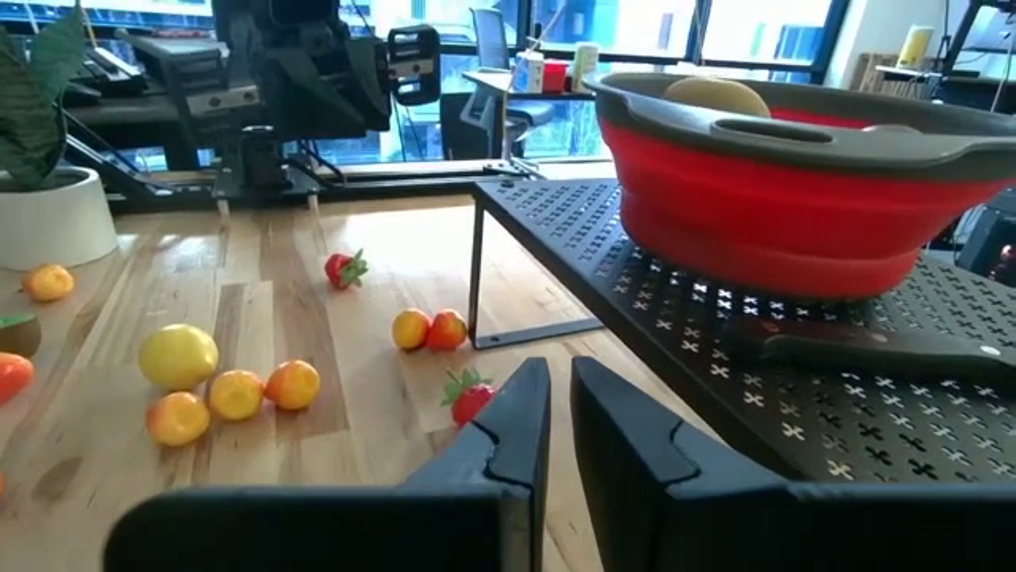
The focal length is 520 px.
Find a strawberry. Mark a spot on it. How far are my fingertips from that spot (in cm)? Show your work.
Where the fingertips would meet: pixel (568, 374), depth: about 10.9 cm
Strawberry: pixel (343, 267), depth: about 49.7 cm
Forward = object depth - fingertip depth = 49.7 - 10.9 = 38.8 cm
Right of the fingertips: about -18.0 cm
Down from the fingertips: about -3.7 cm
Total distance = sqrt(forward^2 + right^2 + down^2) = sqrt(38.8^2 + (-18.0)^2 + (-3.7)^2) = 42.9 cm
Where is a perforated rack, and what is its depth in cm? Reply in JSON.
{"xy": [845, 426], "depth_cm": 15.5}
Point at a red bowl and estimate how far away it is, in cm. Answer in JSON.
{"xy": [810, 228], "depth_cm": 18.8}
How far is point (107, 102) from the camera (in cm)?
87.6
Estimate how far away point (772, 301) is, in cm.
22.4
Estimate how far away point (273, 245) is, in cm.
57.3
